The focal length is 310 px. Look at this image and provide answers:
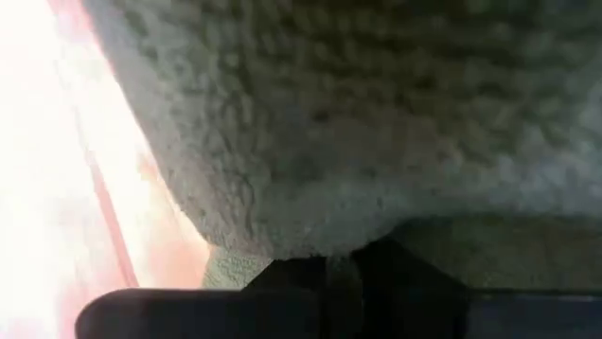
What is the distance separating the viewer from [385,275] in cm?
6.4

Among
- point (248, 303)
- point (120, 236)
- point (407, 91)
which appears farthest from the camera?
point (120, 236)

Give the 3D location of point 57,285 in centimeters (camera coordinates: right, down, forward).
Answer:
(-14.2, 6.7, 17.7)

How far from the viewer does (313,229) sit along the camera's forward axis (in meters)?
0.073

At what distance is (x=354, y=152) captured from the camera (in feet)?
0.217

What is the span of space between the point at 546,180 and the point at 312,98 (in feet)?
0.169

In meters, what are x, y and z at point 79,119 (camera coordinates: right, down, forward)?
(-0.156, -0.035, 0.216)

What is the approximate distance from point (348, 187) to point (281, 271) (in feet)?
0.075

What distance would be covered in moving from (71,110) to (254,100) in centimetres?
21.6

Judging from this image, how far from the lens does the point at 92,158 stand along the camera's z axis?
0.688ft

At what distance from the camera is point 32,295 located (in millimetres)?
171

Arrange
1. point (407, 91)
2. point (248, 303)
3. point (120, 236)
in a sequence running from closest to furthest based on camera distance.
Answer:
point (248, 303)
point (407, 91)
point (120, 236)

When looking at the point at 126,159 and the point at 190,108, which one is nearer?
the point at 190,108

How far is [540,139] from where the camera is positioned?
0.060 metres

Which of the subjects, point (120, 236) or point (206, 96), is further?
point (120, 236)

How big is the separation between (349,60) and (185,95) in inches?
1.39

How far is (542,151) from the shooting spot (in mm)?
61

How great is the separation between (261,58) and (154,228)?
0.610 feet

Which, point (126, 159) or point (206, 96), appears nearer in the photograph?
point (206, 96)

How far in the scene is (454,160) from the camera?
2.51 inches

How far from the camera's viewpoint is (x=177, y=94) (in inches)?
2.62

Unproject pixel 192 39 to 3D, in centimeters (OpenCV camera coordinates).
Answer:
(-2.2, -2.6, 6.2)

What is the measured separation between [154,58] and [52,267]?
7.15 inches
